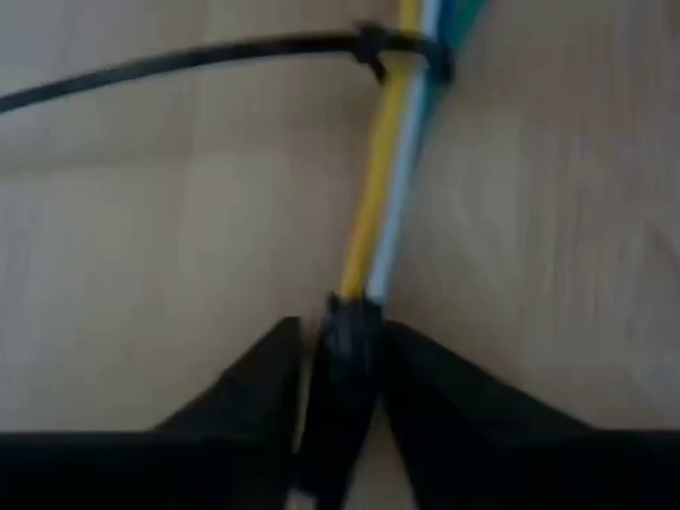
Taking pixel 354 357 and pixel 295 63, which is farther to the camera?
pixel 295 63

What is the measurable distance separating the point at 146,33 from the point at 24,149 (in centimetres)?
4.3

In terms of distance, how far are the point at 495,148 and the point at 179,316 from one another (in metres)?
0.079

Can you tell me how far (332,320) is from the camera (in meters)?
0.086

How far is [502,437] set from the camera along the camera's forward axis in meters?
0.058

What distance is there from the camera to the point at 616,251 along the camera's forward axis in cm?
9.8

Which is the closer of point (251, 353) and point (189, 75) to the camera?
point (251, 353)

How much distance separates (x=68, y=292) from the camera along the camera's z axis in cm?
10.5

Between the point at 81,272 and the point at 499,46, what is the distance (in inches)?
4.36

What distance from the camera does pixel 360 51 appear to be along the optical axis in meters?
0.091

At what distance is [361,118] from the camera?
0.104 metres

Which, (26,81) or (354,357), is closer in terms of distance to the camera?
(354,357)

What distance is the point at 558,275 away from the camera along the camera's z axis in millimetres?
98

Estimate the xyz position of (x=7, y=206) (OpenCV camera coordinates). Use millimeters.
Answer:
(-85, -12, 109)

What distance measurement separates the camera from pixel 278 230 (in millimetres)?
101

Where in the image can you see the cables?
(373,207)

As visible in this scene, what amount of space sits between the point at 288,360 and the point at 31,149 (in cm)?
8.9

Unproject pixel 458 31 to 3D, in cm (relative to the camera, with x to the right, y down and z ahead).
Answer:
(2.6, -5.0, 10.4)
